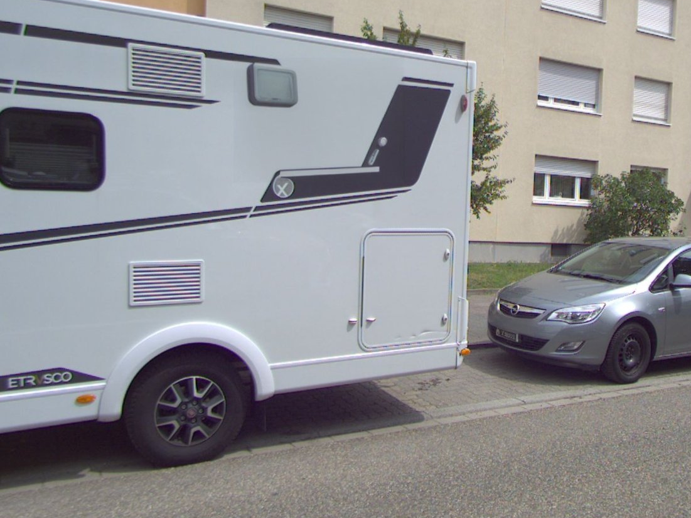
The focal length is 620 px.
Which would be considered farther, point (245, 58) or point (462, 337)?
point (462, 337)

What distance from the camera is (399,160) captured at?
4521 mm

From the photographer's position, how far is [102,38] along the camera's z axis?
3.68 m

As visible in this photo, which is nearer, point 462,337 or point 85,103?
point 85,103

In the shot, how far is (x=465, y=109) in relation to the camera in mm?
4690

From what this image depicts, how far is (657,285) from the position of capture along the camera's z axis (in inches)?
254

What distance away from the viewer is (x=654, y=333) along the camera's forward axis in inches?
253

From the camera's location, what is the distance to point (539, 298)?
6.40 metres

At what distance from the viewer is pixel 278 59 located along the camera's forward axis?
158 inches

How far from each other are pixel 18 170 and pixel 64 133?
311 mm

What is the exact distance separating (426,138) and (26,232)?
2661 millimetres

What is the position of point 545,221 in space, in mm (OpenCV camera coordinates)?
(6006, -1078, 18011)

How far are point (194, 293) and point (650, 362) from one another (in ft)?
17.8

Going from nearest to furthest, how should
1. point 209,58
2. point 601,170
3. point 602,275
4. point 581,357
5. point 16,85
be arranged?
point 16,85, point 209,58, point 581,357, point 602,275, point 601,170

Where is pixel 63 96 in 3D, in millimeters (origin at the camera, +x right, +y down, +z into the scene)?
(-1553, -875, 3628)

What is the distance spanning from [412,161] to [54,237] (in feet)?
7.91

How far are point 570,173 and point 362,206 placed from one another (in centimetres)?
1566

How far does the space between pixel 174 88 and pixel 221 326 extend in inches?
57.2

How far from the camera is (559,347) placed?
20.2 ft

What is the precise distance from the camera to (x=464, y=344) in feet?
16.0

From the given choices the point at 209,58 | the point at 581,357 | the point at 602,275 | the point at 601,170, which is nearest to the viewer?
the point at 209,58

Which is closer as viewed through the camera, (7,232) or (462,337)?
(7,232)

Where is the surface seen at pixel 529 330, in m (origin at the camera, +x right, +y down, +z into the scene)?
(1.94, 0.73, 6.33)
